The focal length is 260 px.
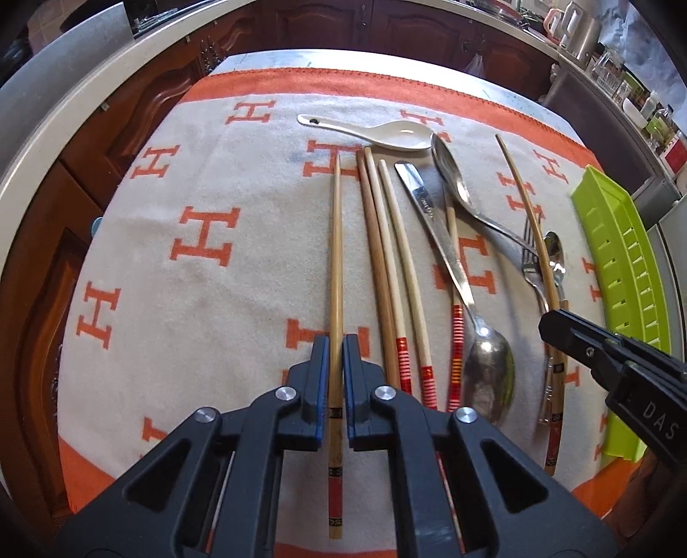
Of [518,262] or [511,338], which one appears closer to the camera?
[511,338]

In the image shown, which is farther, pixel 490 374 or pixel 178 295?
pixel 178 295

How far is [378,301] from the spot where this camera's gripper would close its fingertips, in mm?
34

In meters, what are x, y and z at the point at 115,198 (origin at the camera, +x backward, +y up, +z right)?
(-0.176, 0.066, -0.207)

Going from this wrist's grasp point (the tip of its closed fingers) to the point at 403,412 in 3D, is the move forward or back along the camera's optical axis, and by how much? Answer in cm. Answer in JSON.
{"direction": "back", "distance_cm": 6.2}

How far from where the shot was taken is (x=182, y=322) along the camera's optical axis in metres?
0.137

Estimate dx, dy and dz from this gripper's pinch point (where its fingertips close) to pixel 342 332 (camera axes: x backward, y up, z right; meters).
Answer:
(-0.003, 0.002, 0.003)

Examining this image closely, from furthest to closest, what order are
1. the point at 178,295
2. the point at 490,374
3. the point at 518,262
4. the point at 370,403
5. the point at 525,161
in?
the point at 525,161
the point at 518,262
the point at 178,295
the point at 490,374
the point at 370,403

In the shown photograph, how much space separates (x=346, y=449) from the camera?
0.114m

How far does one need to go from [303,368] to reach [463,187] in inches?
6.81

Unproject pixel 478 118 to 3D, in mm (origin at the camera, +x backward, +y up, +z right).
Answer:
(-242, 180, 168)

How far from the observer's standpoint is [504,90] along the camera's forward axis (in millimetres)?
313

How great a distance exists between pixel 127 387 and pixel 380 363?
6.31 inches

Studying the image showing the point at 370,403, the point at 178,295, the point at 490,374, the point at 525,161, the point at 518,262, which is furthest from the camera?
the point at 525,161

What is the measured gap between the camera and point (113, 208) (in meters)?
0.171

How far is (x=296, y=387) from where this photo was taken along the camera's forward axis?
0.083 meters

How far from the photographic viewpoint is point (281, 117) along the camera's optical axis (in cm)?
21.7

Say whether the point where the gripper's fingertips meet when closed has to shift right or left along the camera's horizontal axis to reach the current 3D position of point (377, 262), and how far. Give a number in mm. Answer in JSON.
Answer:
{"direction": "right", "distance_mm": 24}

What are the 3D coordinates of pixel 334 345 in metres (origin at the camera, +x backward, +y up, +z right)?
(-0.125, -0.037, -0.001)

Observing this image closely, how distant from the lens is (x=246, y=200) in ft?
0.572

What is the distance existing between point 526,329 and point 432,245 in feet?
0.296

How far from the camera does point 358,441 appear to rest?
65mm

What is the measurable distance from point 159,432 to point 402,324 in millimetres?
159

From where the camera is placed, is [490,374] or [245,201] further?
[245,201]

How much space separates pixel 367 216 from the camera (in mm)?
170

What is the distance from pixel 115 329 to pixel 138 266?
4.8cm

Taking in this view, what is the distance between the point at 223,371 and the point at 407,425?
0.105 meters
